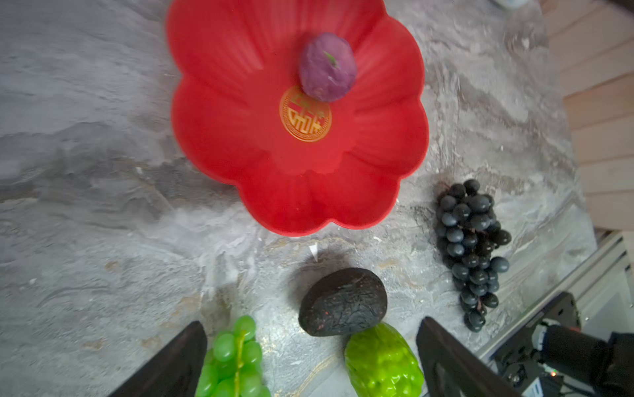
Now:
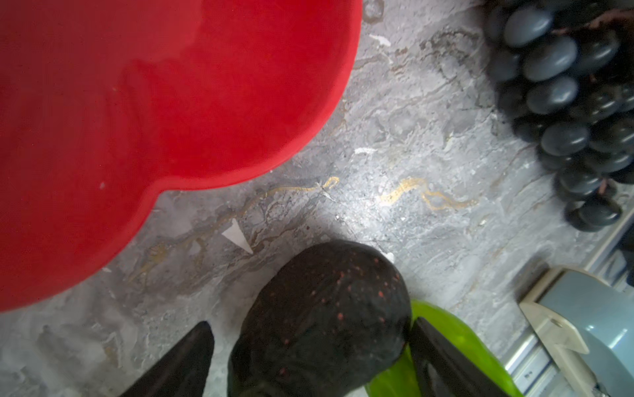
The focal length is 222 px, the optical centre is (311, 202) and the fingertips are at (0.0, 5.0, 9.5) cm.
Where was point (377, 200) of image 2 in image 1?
[376, 264]
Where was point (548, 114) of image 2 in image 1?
[454, 257]
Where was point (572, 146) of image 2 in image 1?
[462, 275]
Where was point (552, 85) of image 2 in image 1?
[455, 245]
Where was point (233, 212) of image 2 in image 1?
[317, 239]
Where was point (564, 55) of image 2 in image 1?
[459, 236]
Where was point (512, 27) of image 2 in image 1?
[444, 217]
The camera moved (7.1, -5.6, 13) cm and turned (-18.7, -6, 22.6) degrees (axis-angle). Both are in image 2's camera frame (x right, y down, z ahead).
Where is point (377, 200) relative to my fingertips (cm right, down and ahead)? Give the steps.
In image 1: (376, 264)
Lens distortion: small, but non-square pixels can throw off triangulation
Depth by eye: about 13.3 cm
Right of the camera = (x - centre x) * depth / focal length = (377 - 311) * 13.3 / 222 = 4.0 cm
Down from the camera = (y - centre y) * depth / focal length = (200 - 202) * 13.3 / 222 = -0.1 cm
Offset = (right, down, depth) - fingertips = (4.0, -0.1, 13.3) - (0.0, 5.0, 9.5) = (4.0, -5.1, 3.8) cm
Would the fingertips close on that exact spot? no
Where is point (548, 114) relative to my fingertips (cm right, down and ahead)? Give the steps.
In image 1: (454, 257)
Lens distortion: small
With the camera's turn undone = (454, 257) rotated by (18.7, 6, -22.6) degrees = (488, 117)
Parallax in x = 488 - 548 = -60 px
Pixels from centre = 488 - 311 = 177 px
Depth = (focal length * move right - pixels from centre * move ahead) / parallax = (222 * 7.1 - 177 * 13) / (-60) = (1576.2 - 2301) / (-60) = -724.8 / (-60) = 12.1 cm
Right of the camera: about 12.9 cm
Down from the camera: about -4.5 cm
Offset = (right, down, depth) - fingertips = (12.9, -4.5, 12.1) - (0.0, 5.0, 9.5) = (12.9, -9.5, 2.6) cm
Would the fingertips close on that exact spot? no
